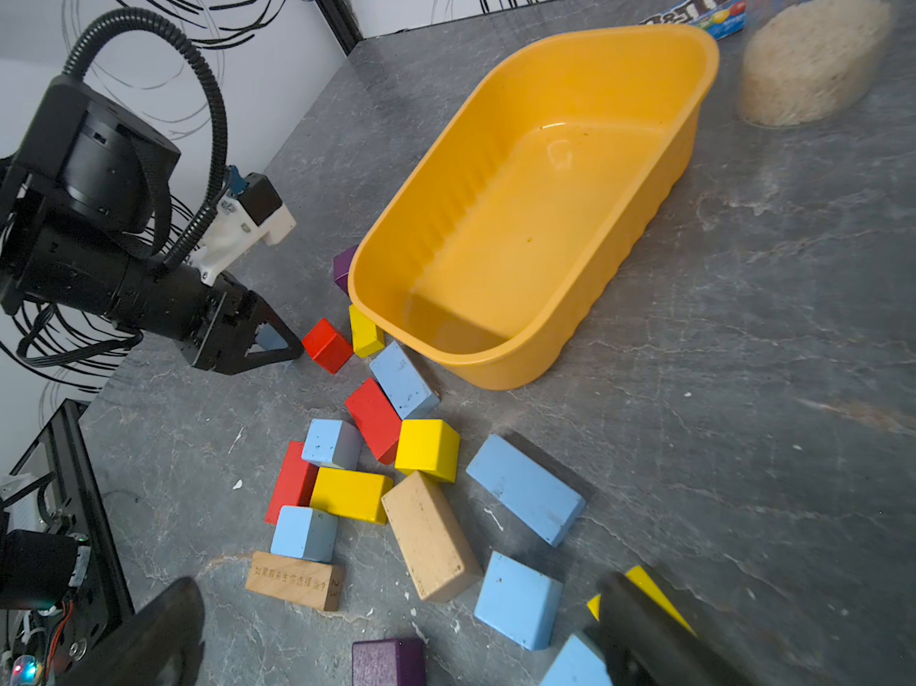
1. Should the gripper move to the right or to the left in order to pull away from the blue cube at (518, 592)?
left
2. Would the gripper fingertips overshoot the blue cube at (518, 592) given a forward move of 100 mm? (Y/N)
Y
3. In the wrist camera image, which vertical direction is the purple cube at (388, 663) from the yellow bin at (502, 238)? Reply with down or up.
down
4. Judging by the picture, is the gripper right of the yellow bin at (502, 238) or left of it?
left
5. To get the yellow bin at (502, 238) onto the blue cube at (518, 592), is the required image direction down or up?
down
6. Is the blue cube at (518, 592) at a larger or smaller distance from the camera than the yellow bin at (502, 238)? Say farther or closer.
closer
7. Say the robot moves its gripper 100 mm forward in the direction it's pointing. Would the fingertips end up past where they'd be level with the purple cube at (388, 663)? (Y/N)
Y
